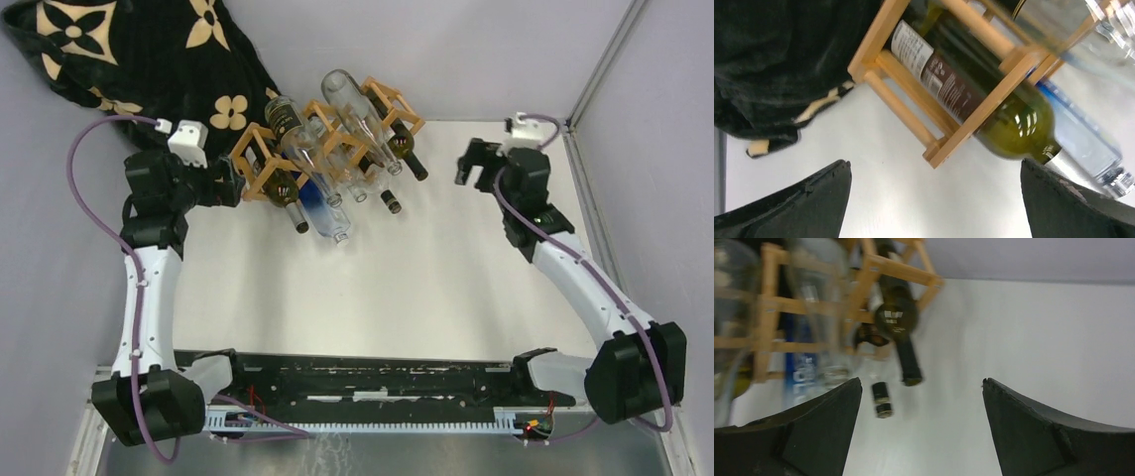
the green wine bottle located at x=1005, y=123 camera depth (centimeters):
25
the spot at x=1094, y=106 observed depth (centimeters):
44
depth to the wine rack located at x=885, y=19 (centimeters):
26
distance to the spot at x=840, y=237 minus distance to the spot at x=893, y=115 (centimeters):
-6
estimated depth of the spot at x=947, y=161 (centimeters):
41
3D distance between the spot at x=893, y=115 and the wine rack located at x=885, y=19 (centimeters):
20
